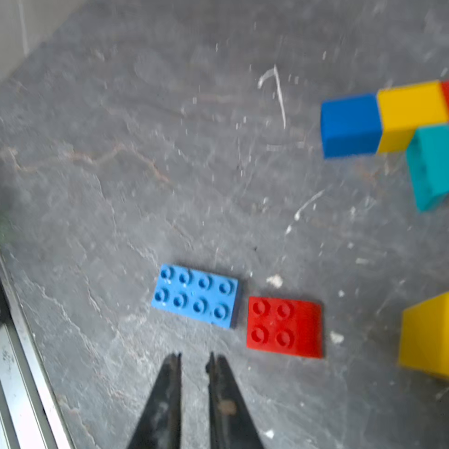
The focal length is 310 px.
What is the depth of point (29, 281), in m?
0.312
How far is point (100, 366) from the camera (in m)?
0.253
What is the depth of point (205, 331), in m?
0.236
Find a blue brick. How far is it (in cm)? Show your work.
Location: (194, 294)
Edges: (156, 285), (234, 304)
Apparent size = sqrt((234 - 156)^2 + (304 - 285)^2) = 80 px
Physical size ≈ 6.2 cm
Depth = focal length * physical size / apparent size = 310 * 6.2 / 80 = 24.0 cm
